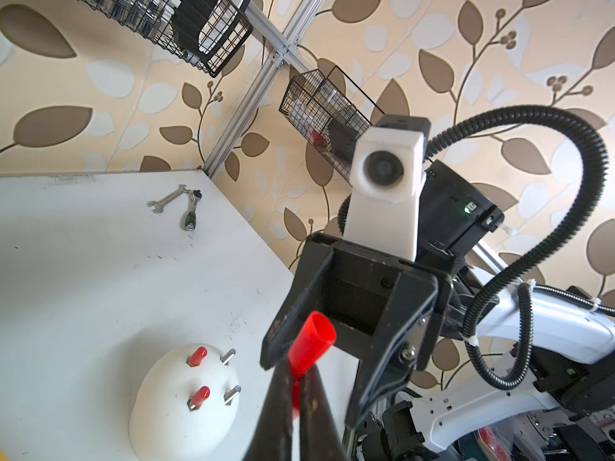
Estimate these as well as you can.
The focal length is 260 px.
Straight-line distance, the surface at (x=172, y=277) to the surface at (x=83, y=112): thirty-one centimetres.
Straight-line distance, the surface at (x=285, y=360) to the surface at (x=164, y=429): twenty-six centimetres.
Straight-line distance, the surface at (x=411, y=238) to the surface at (x=117, y=307): forty-two centimetres.
The surface at (x=285, y=360) lies at roughly nine centimetres from the camera.
The surface at (x=411, y=238) lies at roughly eighteen centimetres from the camera.
The image puts the surface at (x=117, y=307) at a depth of thirty-eight centimetres.
The distance from the camera to the surface at (x=85, y=75) is thirty-nine centimetres.
